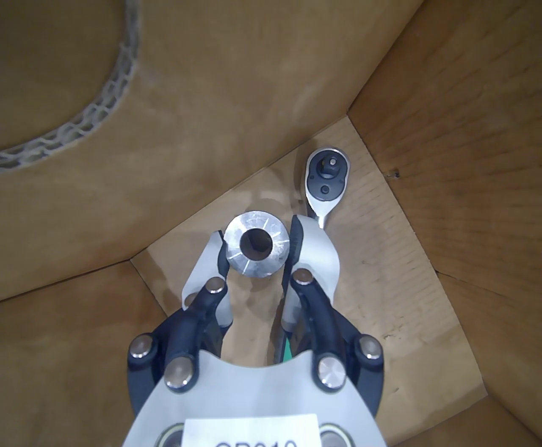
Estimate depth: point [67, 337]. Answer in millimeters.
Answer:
121mm
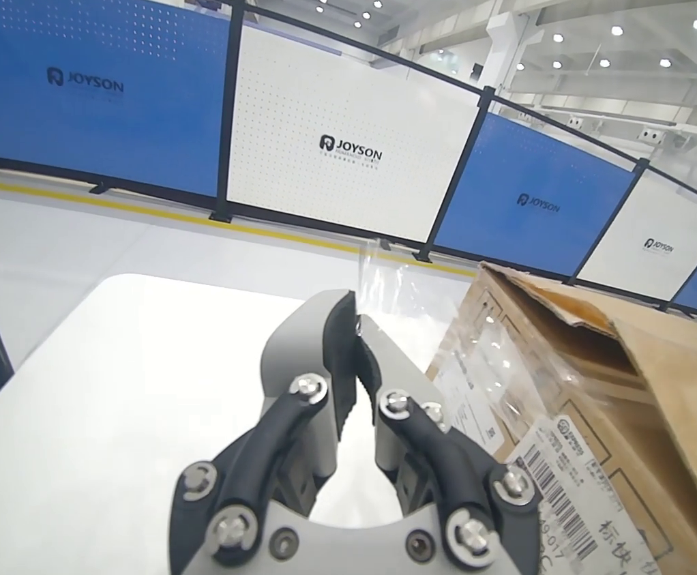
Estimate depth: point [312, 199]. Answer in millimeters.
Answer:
2254mm
